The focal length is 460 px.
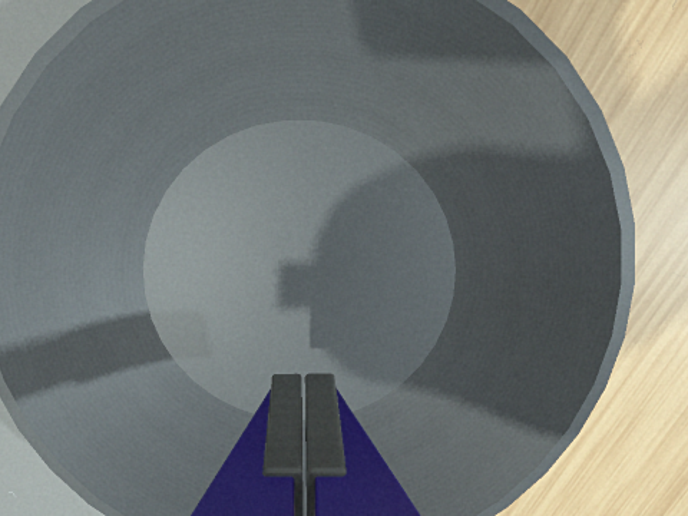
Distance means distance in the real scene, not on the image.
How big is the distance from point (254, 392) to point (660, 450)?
124 millimetres

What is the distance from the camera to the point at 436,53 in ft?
0.328

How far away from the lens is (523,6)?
0.116 meters

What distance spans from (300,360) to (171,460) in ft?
0.144

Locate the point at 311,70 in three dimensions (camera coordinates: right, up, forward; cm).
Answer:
(-0.8, 4.3, 10.5)

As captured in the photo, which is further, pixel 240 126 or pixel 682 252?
pixel 682 252

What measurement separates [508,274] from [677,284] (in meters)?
0.053

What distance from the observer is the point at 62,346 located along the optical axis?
10.8 centimetres

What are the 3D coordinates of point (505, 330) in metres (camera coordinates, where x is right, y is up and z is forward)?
(0.041, -0.019, 0.123)

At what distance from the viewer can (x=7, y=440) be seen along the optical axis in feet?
0.432

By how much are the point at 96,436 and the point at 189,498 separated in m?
0.030

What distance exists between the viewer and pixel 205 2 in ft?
0.295

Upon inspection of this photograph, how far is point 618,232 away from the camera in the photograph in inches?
4.17

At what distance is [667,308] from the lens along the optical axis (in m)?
0.138

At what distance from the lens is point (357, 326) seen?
12.7cm
